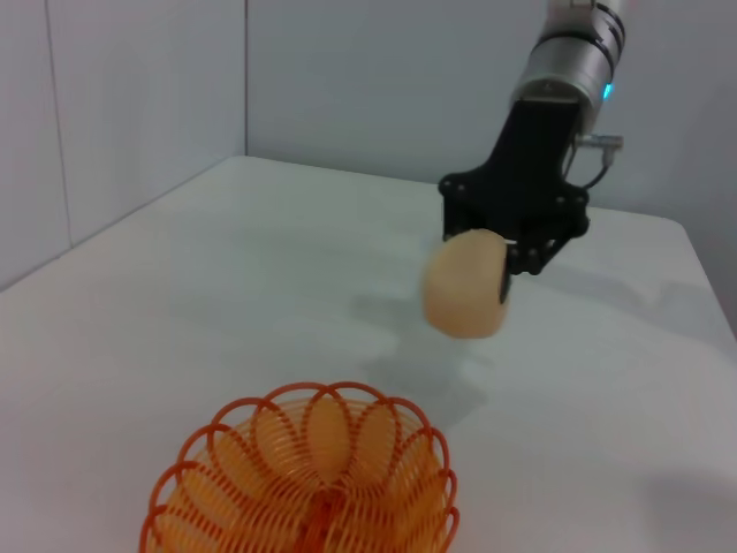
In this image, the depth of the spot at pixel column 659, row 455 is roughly 454 mm.
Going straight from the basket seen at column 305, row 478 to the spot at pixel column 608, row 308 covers 379 mm.
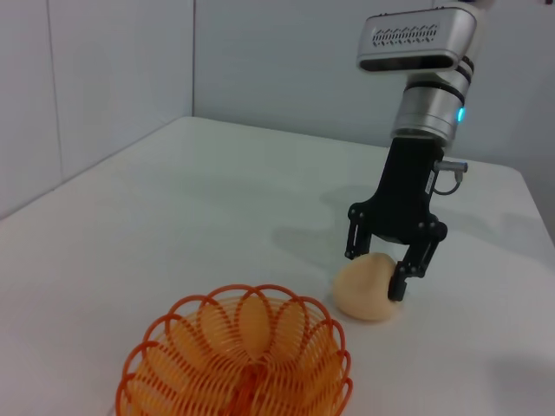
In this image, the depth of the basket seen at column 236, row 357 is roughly 372 mm.
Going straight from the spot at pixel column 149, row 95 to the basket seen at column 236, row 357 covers 542 mm.
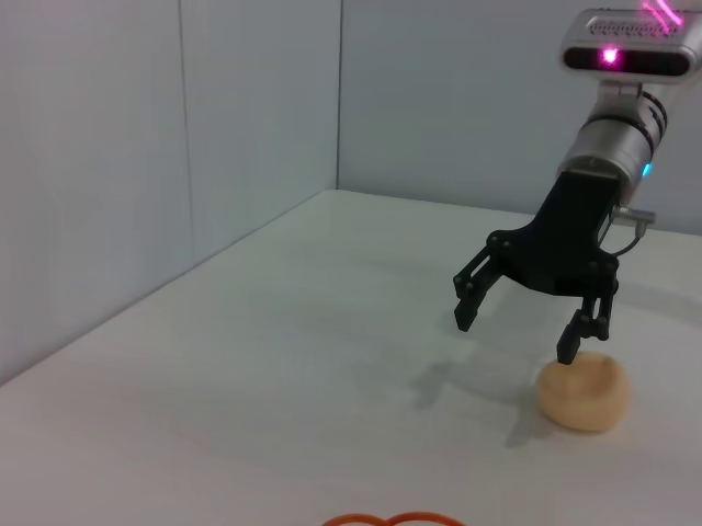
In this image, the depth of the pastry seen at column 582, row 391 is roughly 456 mm.
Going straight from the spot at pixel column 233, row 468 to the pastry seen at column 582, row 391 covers 237 mm.
